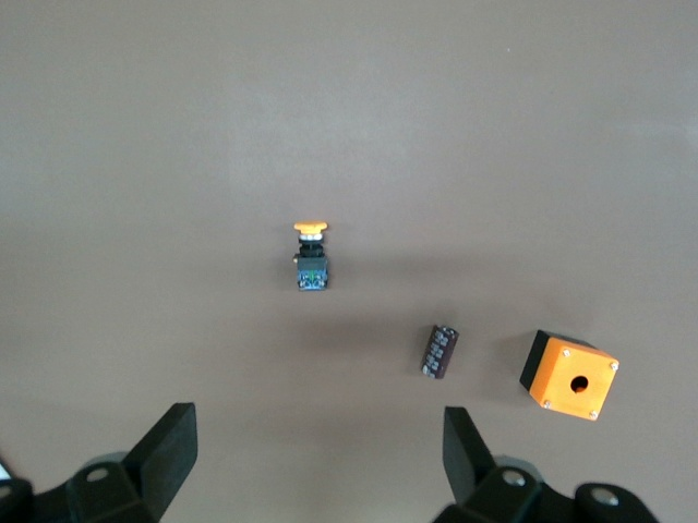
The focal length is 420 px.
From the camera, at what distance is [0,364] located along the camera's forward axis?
0.540m

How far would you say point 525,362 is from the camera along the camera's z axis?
0.547 m

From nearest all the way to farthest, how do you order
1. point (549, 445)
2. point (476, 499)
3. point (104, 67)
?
point (476, 499), point (104, 67), point (549, 445)

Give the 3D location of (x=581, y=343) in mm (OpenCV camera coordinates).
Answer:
(286, 100, 521)

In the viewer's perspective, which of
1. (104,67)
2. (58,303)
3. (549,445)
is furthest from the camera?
(549,445)

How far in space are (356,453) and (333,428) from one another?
49 mm

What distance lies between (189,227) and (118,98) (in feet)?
0.546

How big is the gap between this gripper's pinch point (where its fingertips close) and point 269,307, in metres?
0.378

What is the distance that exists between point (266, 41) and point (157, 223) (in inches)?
9.81

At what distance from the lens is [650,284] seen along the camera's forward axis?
530 millimetres

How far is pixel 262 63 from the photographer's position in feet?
1.574

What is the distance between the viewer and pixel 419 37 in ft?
1.563

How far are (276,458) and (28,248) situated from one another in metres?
0.412

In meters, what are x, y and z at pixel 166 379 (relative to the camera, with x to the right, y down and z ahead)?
(-0.241, 0.152, 0.546)

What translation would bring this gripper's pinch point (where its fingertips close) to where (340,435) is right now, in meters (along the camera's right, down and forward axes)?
(-0.004, 0.171, 0.399)

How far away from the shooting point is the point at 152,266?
520 mm

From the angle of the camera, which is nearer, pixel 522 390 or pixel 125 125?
pixel 125 125

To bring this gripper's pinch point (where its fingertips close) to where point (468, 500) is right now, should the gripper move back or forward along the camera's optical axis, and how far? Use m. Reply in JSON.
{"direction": "back", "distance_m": 0.066}

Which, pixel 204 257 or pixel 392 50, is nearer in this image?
pixel 392 50

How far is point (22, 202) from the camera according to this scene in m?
0.504

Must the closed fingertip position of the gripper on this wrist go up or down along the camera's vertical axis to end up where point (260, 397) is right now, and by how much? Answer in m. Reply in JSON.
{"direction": "down", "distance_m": 0.116}

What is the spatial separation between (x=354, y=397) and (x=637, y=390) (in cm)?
37.6

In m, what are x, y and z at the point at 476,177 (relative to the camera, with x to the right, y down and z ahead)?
(0.149, -0.103, 0.504)

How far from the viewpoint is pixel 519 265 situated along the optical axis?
524mm

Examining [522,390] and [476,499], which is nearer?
[476,499]

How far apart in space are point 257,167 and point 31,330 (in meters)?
0.360

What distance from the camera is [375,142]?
0.496 m
